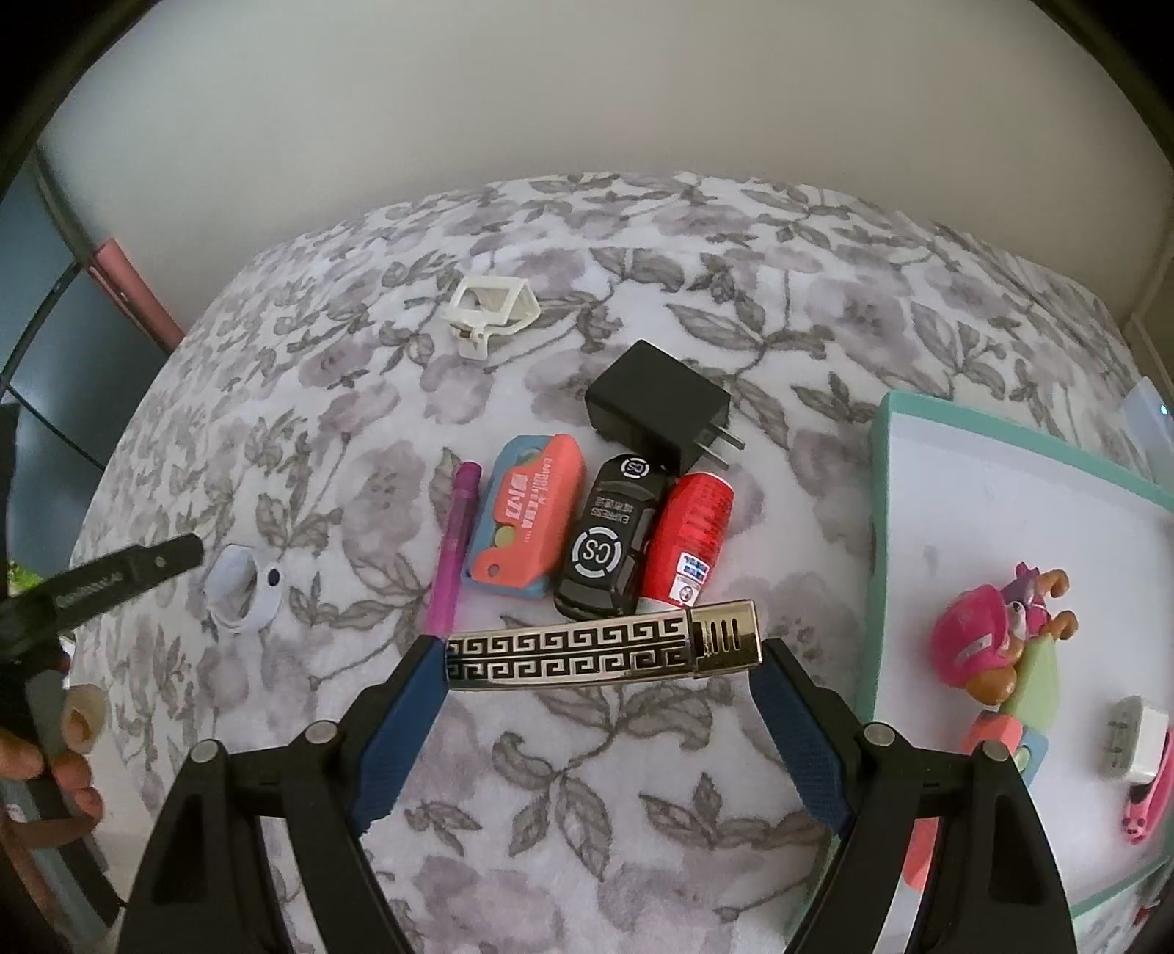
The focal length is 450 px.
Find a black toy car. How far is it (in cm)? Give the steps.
Position in the image: (612, 544)
Edge pixels: (572, 527), (645, 548)
Size in pixels = √((645 − 572)² + (548 − 527)²) = 76 px
Physical size ≈ 2.7 cm
Depth = focal length × physical size / size in pixels = 450 × 2.7 / 76 = 16.0 cm
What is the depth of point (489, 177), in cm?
40.4
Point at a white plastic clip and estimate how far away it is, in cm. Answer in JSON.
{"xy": [486, 308], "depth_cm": 24.4}
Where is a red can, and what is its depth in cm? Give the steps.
Position in the image: (690, 547)
Edge pixels: (654, 529), (720, 552)
Size in pixels = √((720 − 654)² + (552 − 529)²) = 70 px
Physical size ≈ 2.7 cm
Depth = focal length × physical size / size in pixels = 450 × 2.7 / 70 = 17.4 cm
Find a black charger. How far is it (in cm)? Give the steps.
Position in the image: (657, 409)
Edge pixels: (602, 373), (711, 444)
Size in pixels = √((711 − 602)² + (444 − 373)²) = 130 px
Physical size ≈ 5.6 cm
Depth = focal length × physical size / size in pixels = 450 × 5.6 / 130 = 19.4 cm
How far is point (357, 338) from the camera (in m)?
0.284
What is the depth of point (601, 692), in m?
0.162
